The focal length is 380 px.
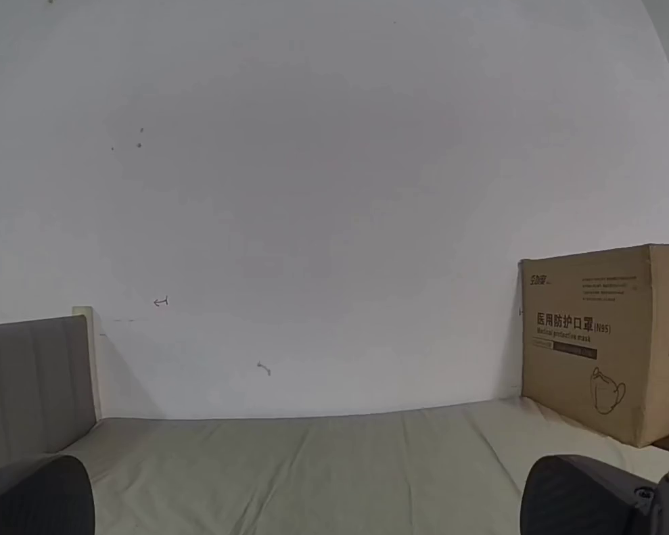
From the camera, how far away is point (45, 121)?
1138 millimetres

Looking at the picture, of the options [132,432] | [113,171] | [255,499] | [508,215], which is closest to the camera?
[255,499]

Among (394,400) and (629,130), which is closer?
(394,400)

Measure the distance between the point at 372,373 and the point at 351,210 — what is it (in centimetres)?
53.8

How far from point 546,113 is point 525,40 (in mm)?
369

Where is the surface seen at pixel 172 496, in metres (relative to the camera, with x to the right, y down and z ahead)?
(-0.317, 0.457, 0.630)

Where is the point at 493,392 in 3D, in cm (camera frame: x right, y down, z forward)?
(57.9, 44.5, 127.0)

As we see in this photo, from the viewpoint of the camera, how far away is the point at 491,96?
1337 mm

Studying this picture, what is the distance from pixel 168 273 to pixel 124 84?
0.747 meters

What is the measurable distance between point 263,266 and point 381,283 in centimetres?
38.2

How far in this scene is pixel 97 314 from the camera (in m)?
1.123

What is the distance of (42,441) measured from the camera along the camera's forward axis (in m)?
0.710

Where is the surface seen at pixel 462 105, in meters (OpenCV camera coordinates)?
(0.484, -0.604, 1.319)

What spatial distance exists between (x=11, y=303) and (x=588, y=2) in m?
3.056

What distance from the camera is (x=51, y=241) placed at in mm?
1117

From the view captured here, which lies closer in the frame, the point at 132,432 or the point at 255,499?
the point at 255,499

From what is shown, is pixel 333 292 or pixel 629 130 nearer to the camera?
pixel 333 292

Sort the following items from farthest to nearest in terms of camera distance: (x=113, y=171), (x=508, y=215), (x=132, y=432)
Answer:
(x=508, y=215) → (x=113, y=171) → (x=132, y=432)

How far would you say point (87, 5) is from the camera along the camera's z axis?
3.873 feet

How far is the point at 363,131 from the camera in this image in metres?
1.268

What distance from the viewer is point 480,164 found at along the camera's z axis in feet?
4.302

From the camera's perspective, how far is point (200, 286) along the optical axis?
1174 mm

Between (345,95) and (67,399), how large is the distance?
132.6 cm
